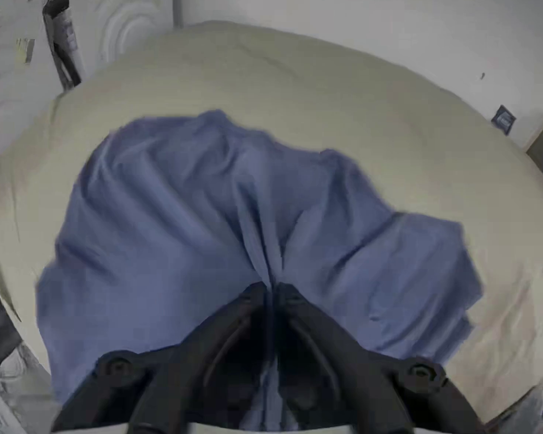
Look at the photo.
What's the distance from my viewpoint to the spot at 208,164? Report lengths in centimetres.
22.8 cm.
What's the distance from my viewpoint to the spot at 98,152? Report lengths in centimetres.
21.8 cm.
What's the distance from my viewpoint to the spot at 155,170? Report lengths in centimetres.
20.8 cm.
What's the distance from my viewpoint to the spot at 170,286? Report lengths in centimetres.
16.1 cm.
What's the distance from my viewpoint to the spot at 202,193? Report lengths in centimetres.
20.8 cm.
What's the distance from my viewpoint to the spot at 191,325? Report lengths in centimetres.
14.8 cm.
